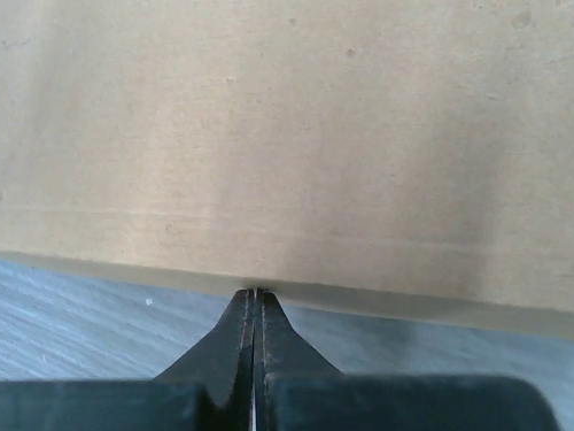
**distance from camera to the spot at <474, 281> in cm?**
10

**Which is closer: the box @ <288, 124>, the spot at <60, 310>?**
box @ <288, 124>

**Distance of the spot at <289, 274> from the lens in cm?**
12

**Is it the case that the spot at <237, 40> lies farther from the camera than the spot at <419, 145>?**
Yes

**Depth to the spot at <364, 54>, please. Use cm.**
12

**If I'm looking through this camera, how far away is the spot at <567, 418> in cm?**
14

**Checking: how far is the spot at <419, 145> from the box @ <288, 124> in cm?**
3

